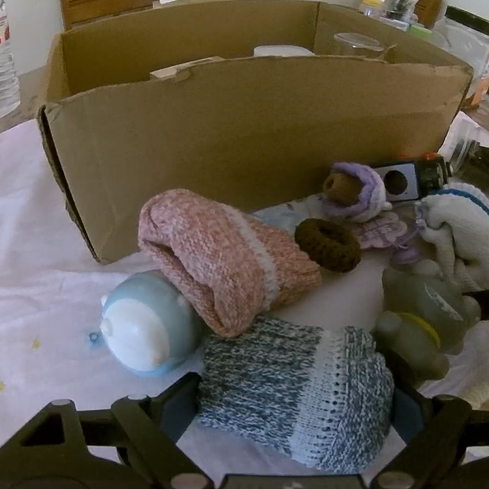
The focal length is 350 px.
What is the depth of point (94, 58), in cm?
23.3
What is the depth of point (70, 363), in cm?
15.2
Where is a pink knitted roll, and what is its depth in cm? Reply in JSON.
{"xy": [237, 266], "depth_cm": 13.2}
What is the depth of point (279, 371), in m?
0.128
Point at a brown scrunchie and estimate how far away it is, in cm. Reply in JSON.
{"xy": [329, 243], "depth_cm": 18.9}
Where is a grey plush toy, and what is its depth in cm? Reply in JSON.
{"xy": [426, 320], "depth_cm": 15.3}
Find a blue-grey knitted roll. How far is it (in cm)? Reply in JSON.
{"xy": [310, 394], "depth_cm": 12.2}
